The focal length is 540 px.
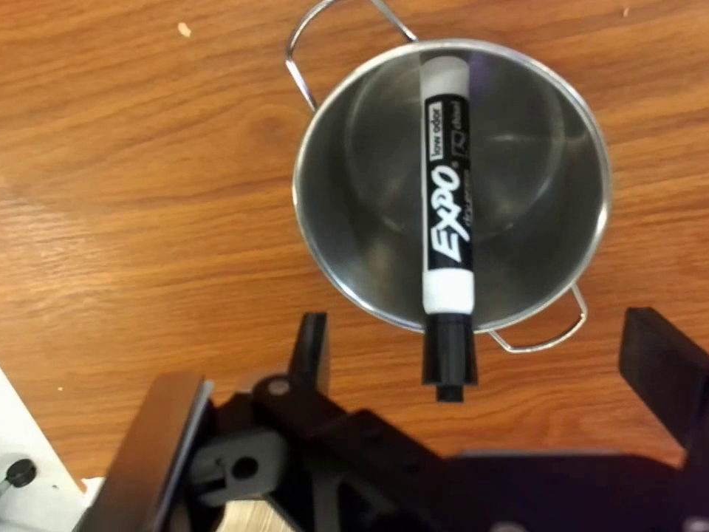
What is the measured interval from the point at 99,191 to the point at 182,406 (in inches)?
7.94

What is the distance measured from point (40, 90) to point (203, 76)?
0.080m

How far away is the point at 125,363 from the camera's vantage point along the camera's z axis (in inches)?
12.95

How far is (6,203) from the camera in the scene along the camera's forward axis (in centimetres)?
28.9

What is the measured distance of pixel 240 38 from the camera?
22.7 cm

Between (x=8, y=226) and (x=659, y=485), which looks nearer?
(x=659, y=485)

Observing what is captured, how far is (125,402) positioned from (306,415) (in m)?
0.277

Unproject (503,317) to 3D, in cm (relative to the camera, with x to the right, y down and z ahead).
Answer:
(5.1, 1.8, 18.3)

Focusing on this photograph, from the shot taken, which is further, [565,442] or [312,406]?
[565,442]

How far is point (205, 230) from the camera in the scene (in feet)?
0.902

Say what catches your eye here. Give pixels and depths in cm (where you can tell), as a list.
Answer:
- slim black-and-white marker (449, 213): 16.8 cm
- thin wire handle (535, 349)

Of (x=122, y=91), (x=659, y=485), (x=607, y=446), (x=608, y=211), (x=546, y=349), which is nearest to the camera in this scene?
(x=659, y=485)

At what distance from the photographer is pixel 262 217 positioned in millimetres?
266

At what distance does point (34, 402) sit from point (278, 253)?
0.685 ft

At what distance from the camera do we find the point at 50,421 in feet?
1.196

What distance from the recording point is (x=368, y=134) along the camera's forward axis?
0.755 ft

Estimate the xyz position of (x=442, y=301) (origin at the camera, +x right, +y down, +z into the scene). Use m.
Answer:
(0.027, 0.011, 0.164)

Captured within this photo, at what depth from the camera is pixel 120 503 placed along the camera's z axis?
8.7 cm
